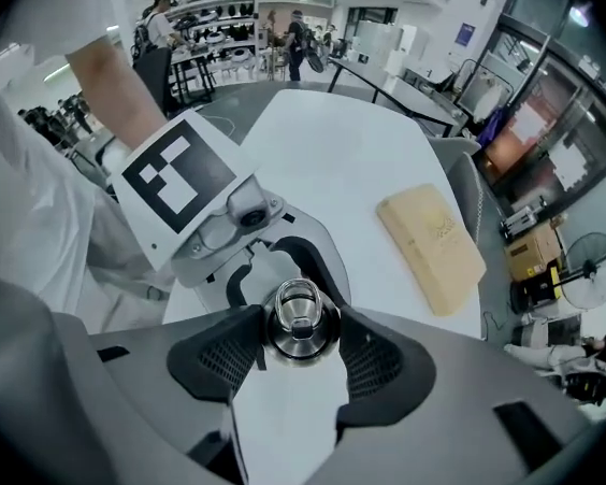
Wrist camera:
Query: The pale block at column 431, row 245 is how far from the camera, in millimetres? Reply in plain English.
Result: Depth: 232mm.
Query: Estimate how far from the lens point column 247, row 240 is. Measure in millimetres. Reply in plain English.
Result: Its depth is about 129mm.
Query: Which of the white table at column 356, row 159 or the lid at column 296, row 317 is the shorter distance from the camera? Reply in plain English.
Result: Should be the lid.
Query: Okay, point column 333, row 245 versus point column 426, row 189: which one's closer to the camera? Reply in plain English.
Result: Pretty sure it's point column 333, row 245.
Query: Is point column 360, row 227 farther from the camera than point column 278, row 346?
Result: Yes
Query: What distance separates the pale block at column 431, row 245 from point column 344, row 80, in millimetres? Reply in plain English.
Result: roughly 3741mm
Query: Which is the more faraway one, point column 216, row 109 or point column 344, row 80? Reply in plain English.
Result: Point column 344, row 80 is the more distant one.
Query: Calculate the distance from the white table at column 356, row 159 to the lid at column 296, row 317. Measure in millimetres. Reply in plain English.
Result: That's roughly 376mm.
